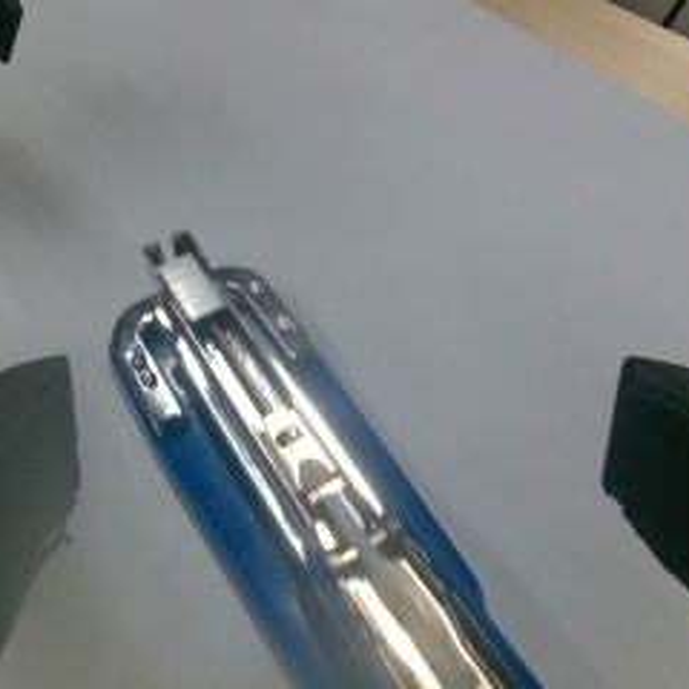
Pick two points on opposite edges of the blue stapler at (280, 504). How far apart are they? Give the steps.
Actual span: about 5.1 cm
Endpoints: (214, 546), (380, 443)
Apparent span = sqrt((380 - 214)^2 + (546 - 443)^2) = 195 px
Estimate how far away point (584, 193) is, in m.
0.246
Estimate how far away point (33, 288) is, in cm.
23.1
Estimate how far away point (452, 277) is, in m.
0.224
